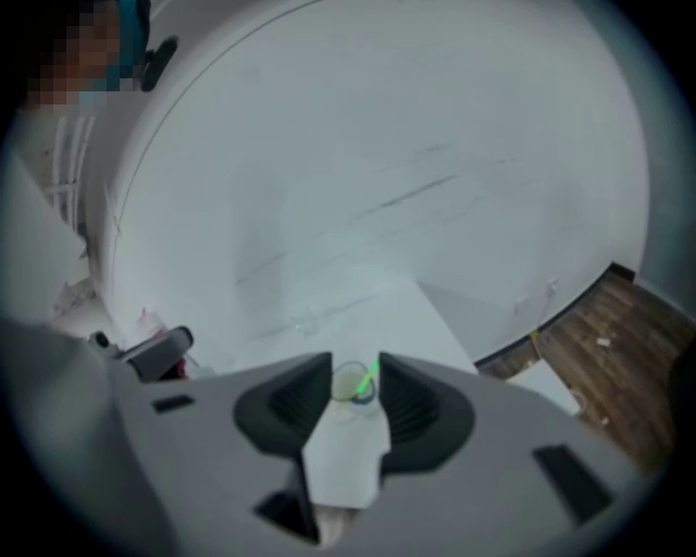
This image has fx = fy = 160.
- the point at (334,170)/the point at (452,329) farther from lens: point at (452,329)
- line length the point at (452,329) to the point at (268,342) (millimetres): 846
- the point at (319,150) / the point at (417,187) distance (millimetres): 340
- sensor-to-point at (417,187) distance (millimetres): 475
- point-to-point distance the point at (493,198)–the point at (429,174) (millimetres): 263
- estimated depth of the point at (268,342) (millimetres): 672
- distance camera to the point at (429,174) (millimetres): 454
